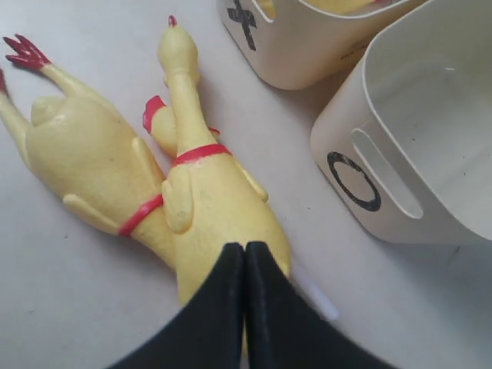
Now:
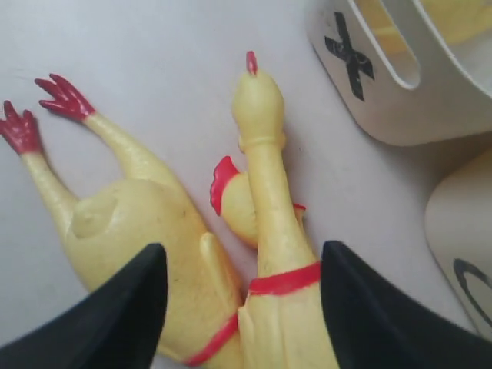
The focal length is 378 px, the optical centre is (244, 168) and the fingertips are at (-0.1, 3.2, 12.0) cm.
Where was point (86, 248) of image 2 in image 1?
[41, 132]
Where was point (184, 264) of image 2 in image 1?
[118, 150]
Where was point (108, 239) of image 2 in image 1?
[57, 123]
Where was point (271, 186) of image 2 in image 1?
[186, 99]
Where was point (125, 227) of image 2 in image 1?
[71, 116]
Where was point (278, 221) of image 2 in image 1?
[190, 118]
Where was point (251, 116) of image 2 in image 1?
[171, 53]
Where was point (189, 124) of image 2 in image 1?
[126, 74]
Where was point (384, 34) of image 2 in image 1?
out of view
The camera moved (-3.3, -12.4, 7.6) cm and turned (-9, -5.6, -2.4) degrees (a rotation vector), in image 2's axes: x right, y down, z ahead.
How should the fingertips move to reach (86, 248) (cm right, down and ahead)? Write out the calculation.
Match in image 1: (41, 132)
Lens distortion: small
Corrected for the turn = (41, 132) rotated by (9, 5.6, 2.4) degrees = (84, 66)
Disparity in y = 66 - 248 = -182 px
Pixels from centre = 66 - 168 = -102 px
Depth = (focal length * move down - pixels from centre * move ahead) / disparity = (378 * (-12.4) - (-102) * 7.6) / (-182) = (-4687.2 - (-775.2)) / (-182) = -3912 / (-182) = 21.5 cm
Right of the camera = (x - centre x) * depth / focal length = (86 - 244) * 21.5 / 378 = -9.0 cm
Down from the camera = (y - centre y) * depth / focal length = (248 - 168) * 21.5 / 378 = 4.6 cm
Offset = (right, down, depth) - fingertips = (-9.0, 4.6, 21.5) - (-0.1, 3.2, 12.0) = (-8.9, 1.4, 9.5) cm
If I closed now, would that point be between the fingertips? no
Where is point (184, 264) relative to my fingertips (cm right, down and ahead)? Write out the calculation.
Match in image 1: (118, 150)
Lens distortion: small
Corrected for the turn = (118, 150) rotated by (9, 5.6, 2.4) degrees = (158, 86)
Disparity in y = 86 - 264 = -178 px
Pixels from centre = 86 - 168 = -82 px
Depth = (focal length * move down - pixels from centre * move ahead) / disparity = (378 * (-12.4) - (-82) * 7.6) / (-178) = (-4687.2 - (-623.2)) / (-178) = -4064 / (-178) = 22.8 cm
Right of the camera = (x - centre x) * depth / focal length = (184 - 244) * 22.8 / 378 = -3.6 cm
Down from the camera = (y - centre y) * depth / focal length = (264 - 168) * 22.8 / 378 = 5.8 cm
Offset = (right, down, depth) - fingertips = (-3.6, 5.8, 22.8) - (-0.1, 3.2, 12.0) = (-3.5, 2.6, 10.8) cm
If I closed now, would that point be between the fingertips? no
